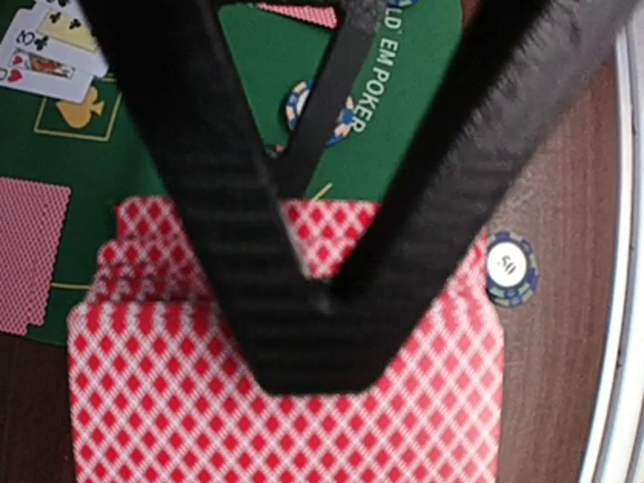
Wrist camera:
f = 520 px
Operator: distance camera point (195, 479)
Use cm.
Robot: 6.6
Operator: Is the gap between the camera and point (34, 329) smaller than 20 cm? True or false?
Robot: false
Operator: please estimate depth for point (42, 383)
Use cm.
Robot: 27.7
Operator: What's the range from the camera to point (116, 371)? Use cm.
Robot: 6.6
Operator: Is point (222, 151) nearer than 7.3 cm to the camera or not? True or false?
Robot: true
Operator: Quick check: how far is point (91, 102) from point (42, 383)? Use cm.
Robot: 18.2
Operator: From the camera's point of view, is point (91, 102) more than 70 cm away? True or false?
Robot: false
